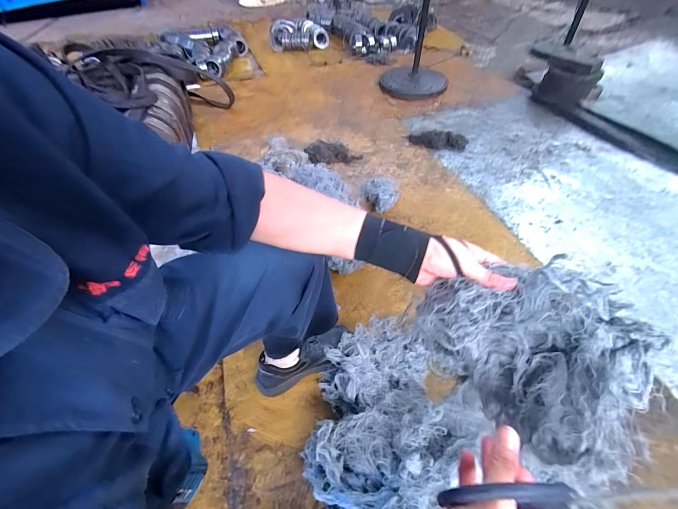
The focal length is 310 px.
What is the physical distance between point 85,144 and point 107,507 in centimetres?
23.8

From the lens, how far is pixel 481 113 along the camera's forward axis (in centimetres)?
167.6

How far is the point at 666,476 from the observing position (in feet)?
2.095

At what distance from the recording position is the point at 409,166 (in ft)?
4.646

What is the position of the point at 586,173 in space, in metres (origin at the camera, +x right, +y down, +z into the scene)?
(1.037, -0.339, 1.319)

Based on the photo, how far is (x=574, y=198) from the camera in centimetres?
120.4

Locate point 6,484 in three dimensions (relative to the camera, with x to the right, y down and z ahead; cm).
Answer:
(-18.0, 12.5, 17.1)

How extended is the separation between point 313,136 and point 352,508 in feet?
5.002

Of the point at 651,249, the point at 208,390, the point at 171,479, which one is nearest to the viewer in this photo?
the point at 171,479

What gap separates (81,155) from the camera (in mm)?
207

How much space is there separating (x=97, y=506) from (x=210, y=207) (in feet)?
0.785

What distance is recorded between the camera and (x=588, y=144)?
1423mm

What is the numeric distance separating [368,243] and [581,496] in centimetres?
28.6

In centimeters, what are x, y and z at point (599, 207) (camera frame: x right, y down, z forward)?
(96.8, -17.6, 117.1)

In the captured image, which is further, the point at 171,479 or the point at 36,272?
the point at 171,479

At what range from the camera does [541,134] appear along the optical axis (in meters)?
1.491

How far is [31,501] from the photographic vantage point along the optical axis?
0.585 ft

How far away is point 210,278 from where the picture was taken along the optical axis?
0.443 m

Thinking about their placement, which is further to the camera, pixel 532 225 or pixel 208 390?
pixel 532 225

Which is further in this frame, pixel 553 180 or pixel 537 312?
pixel 553 180

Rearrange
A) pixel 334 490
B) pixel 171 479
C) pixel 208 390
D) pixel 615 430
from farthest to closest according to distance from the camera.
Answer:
1. pixel 208 390
2. pixel 334 490
3. pixel 171 479
4. pixel 615 430

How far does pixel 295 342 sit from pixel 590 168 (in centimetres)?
146.8

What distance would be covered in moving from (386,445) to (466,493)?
1.376 feet
